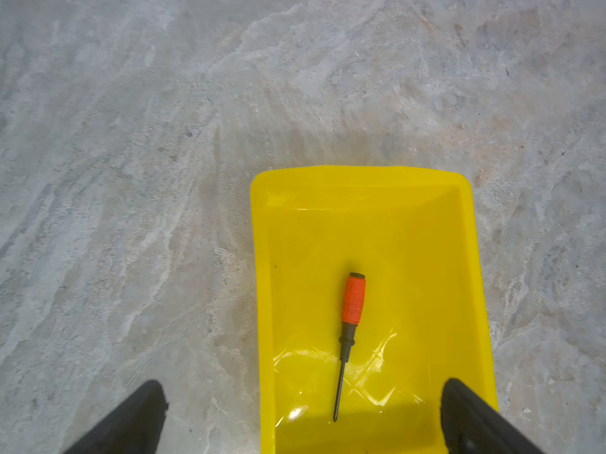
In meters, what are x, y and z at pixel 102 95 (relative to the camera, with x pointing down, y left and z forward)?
(-0.114, 0.185, 0.267)

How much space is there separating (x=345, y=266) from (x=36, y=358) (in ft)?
0.872

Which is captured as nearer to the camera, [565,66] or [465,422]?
[465,422]

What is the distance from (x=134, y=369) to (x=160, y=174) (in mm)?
159

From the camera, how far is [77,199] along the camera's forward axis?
0.821ft

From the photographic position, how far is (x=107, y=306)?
0.242 metres

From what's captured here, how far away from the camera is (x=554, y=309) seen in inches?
12.66

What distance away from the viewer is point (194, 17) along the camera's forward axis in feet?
0.967

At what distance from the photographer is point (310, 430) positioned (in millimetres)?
252

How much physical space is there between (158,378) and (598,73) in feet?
2.050

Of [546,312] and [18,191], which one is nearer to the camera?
[18,191]

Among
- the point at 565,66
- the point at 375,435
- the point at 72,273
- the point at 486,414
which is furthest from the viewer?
the point at 565,66

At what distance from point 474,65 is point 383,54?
0.120 metres

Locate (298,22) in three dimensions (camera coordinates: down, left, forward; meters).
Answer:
(-0.210, 0.004, 0.316)

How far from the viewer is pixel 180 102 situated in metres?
0.279

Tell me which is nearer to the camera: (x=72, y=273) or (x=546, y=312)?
(x=72, y=273)

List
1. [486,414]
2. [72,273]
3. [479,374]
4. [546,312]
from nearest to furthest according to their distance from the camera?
1. [486,414]
2. [479,374]
3. [72,273]
4. [546,312]

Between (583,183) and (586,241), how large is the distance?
67mm

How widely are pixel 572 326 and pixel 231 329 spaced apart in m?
0.377

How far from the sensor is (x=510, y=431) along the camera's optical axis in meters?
0.069

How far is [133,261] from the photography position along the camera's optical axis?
0.251 meters

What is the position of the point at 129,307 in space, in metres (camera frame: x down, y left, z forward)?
(0.065, 0.148, 0.245)

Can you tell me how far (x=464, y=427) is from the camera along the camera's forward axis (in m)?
0.080
